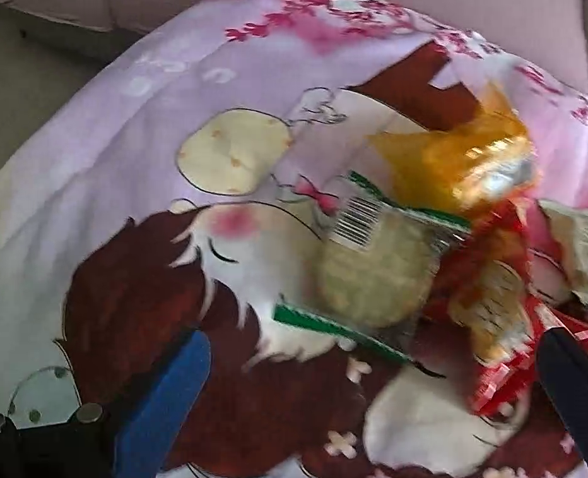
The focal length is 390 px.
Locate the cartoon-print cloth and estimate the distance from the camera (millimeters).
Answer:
[120,165], 217 millimeters

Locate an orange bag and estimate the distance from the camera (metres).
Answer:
(467, 152), 0.167 metres

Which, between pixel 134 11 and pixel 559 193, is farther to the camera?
pixel 134 11

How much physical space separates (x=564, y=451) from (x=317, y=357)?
0.463 feet

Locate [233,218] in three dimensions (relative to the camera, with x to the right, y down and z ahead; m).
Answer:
(-0.032, -0.011, 0.201)

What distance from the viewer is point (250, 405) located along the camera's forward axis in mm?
162

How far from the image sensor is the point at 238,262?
0.626ft

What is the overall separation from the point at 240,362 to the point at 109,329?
66 mm

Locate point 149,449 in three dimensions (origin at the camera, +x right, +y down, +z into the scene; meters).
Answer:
(-0.035, 0.047, 0.075)

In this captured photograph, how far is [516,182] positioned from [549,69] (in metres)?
0.257

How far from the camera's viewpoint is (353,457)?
152mm

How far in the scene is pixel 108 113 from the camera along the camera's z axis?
23.9cm

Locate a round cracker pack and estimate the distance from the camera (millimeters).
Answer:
[379,266], 163 millimeters

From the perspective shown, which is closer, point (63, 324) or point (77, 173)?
point (63, 324)

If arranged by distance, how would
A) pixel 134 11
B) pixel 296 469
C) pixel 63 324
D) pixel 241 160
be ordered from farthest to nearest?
pixel 134 11
pixel 241 160
pixel 63 324
pixel 296 469

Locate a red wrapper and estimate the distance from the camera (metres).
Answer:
(505,348), 0.135 metres

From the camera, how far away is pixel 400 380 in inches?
6.66

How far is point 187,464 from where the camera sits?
14.7 centimetres

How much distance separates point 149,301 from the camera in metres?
0.179

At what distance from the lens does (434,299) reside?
0.161 meters

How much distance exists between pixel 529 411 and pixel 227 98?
0.838 ft
